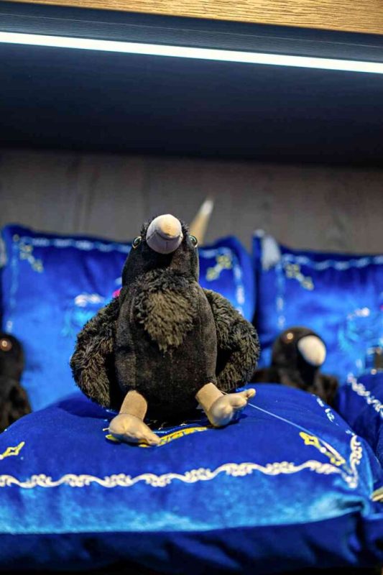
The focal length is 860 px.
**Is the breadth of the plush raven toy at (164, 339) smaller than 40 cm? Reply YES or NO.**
YES

